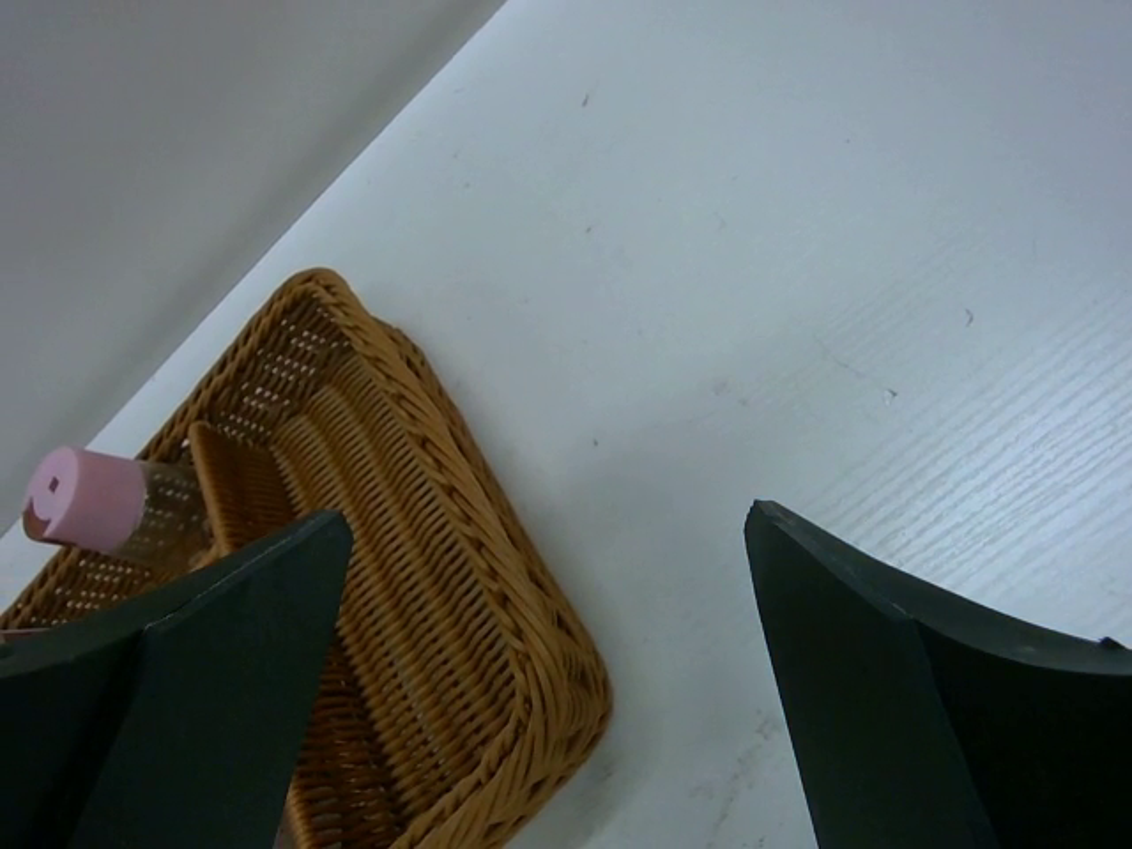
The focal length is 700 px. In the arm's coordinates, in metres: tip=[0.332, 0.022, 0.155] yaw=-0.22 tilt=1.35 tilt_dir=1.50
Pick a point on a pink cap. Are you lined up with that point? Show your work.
Pink cap: at (85, 494)
Spot straight below the gripper: (760, 612)
Error right in the image ~ -0.273 m
Error up in the image ~ 0.066 m
Image right, in the arm's axes = (cos(yaw), sin(yaw)) = (cos(-0.22), sin(-0.22)) = (0.976, -0.218)
Image up, in the arm's axes = (-sin(yaw), cos(yaw)) = (0.218, 0.976)
Move = error right * image right + error up * image up = -0.273 * (0.976, -0.218) + 0.066 * (0.218, 0.976) = (-0.252, 0.124) m
Goal = tip + move = (0.332, 0.022) + (-0.252, 0.124) = (0.080, 0.146) m
Length of the move = sqrt((-0.252)**2 + 0.124**2) = 0.281 m
Lined up (within 0.02 m)? 0.281 >= 0.02, so no
